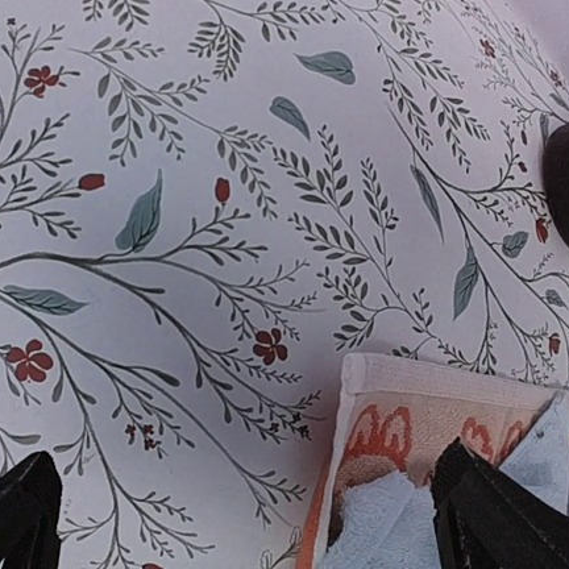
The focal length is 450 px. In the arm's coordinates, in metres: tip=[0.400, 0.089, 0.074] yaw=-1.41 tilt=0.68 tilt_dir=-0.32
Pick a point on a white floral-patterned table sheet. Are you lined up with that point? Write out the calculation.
White floral-patterned table sheet: pixel (138, 177)
Spot straight below the gripper: (182, 419)
Gap right in the image ≈ -0.016 m
Gap up in the image ≈ 0.090 m
Image right, in the arm's axes = (cos(yaw), sin(yaw)) = (cos(-1.41), sin(-1.41)) = (0.160, -0.987)
Image up, in the arm's axes = (-sin(yaw), cos(yaw)) = (0.987, 0.160)
Move = gap right · image right + gap up · image up = -0.016 · (0.160, -0.987) + 0.090 · (0.987, 0.160) = (0.086, 0.030) m
Goal = tip + move = (0.400, 0.089) + (0.086, 0.030) = (0.486, 0.119) m
Distance to move = √(0.086² + 0.030²) = 0.091 m
Lined up (within 0.02 m)? 0.091 ≥ 0.02, so no
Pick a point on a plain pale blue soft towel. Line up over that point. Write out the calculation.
Plain pale blue soft towel: pixel (387, 513)
Spot straight below the gripper: (182, 419)
Gap right in the image ≈ 0.073 m
Gap up in the image ≈ -0.042 m
Image right, in the arm's axes = (cos(yaw), sin(yaw)) = (cos(-1.41), sin(-1.41)) = (0.160, -0.987)
Image up, in the arm's axes = (-sin(yaw), cos(yaw)) = (0.987, 0.160)
Move = gap right · image right + gap up · image up = 0.073 · (0.160, -0.987) + (-0.042) · (0.987, 0.160) = (-0.030, -0.079) m
Goal = tip + move = (0.400, 0.089) + (-0.030, -0.079) = (0.370, 0.010) m
Distance to move = √((-0.030)² + (-0.079)²) = 0.085 m
Already lined up (within 0.02 m)? 0.085 ≥ 0.02, so no
